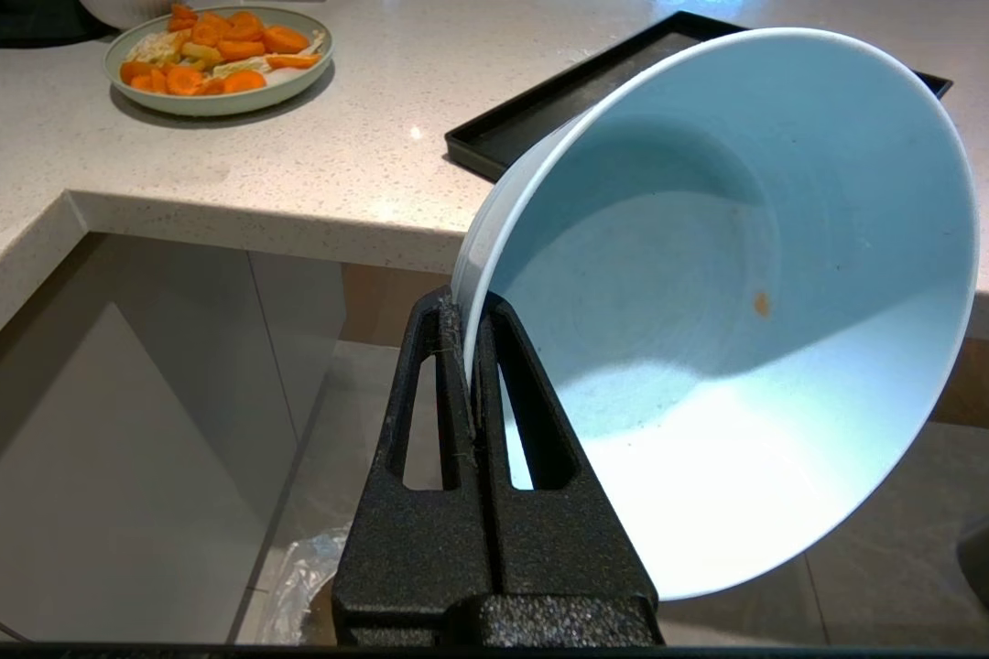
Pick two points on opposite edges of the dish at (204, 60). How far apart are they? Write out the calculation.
Real size ≈ 18.9 cm
Endpoints: (105, 59), (329, 62)
Size in pixels = √((329 − 105)² + (62 − 59)²) = 224 px
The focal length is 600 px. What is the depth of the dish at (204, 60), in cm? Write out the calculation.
Depth = focal length × real size / size in pixels = 600 × 18.9 / 224 = 50.6 cm
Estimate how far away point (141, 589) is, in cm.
63.1
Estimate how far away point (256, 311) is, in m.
0.830
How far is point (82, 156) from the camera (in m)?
0.453
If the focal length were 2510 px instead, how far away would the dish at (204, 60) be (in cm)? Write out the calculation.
Depth = focal length × real size / size in pixels = 2510 × 18.9 / 224 = 211.8 cm
